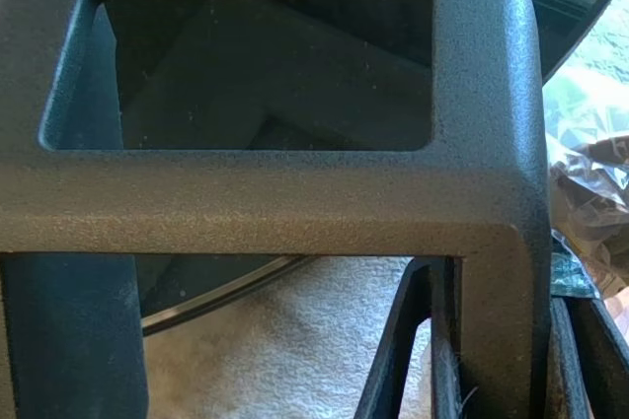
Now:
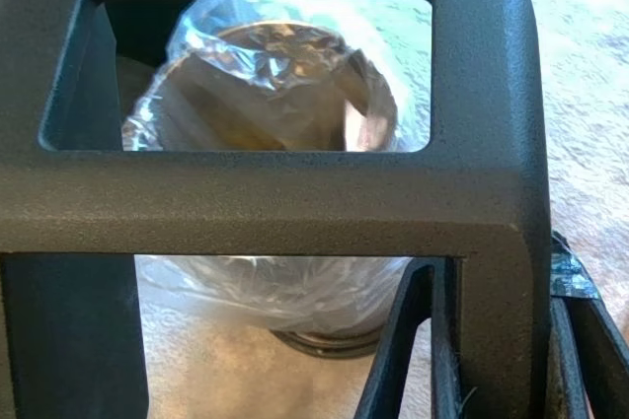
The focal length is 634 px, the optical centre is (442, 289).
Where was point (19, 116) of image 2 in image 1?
on the gripper
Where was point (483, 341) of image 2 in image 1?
on the gripper
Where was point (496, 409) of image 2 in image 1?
on the gripper
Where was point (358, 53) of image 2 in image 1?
out of view
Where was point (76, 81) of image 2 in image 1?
on the gripper
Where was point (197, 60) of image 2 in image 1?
[556, 174]
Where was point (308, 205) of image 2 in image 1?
moved
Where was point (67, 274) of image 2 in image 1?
on the gripper
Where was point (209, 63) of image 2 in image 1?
[569, 178]
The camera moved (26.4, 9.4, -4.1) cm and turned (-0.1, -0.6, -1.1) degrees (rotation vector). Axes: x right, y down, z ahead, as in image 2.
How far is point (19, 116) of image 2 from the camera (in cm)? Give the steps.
Same point in image 1: it moves with the camera, so can't triangulate
Depth: about 9.5 cm
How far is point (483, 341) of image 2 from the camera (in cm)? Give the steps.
Same point in image 1: it moves with the camera, so can't triangulate
Depth: about 9.7 cm
